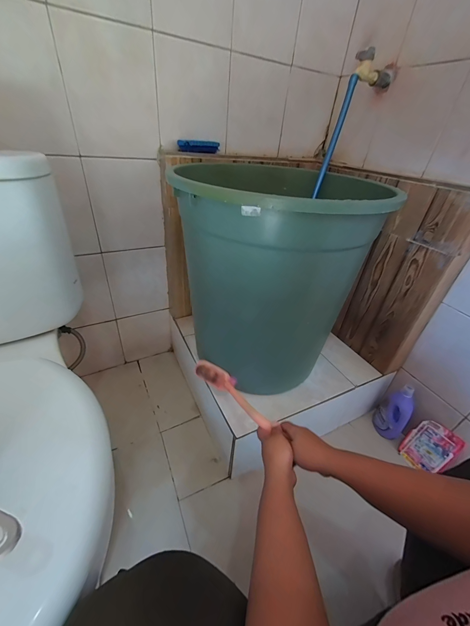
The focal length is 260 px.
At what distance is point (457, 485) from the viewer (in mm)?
319

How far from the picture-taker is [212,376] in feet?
2.228

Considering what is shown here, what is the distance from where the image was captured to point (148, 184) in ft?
2.399

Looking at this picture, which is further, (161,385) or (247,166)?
(161,385)

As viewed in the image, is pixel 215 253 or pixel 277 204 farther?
pixel 215 253

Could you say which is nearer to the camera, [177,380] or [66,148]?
[66,148]

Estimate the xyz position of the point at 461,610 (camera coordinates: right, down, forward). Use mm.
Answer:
(166, 218, 190)

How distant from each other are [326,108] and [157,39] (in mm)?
555

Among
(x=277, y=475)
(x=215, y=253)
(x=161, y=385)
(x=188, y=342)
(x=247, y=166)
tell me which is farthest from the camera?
(x=161, y=385)

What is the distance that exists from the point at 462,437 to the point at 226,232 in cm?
82.2

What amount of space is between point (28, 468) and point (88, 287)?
1.948 ft

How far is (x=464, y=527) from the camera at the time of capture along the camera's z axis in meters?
0.297

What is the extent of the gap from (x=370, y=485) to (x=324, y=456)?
68mm

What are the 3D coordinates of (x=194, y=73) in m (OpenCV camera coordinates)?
(-0.100, -0.593, 0.641)

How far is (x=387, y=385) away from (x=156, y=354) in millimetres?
863

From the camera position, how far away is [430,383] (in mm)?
757

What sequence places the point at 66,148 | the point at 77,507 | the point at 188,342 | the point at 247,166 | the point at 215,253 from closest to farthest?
the point at 77,507 < the point at 215,253 < the point at 66,148 < the point at 247,166 < the point at 188,342

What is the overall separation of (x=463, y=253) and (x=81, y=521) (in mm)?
845

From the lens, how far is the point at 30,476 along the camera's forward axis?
0.305 metres

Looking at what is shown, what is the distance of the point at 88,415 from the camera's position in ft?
1.322

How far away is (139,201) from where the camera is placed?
2.453 feet

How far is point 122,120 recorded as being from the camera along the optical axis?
0.629 metres

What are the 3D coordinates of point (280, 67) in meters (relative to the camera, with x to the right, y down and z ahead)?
(0.127, -0.688, 0.726)
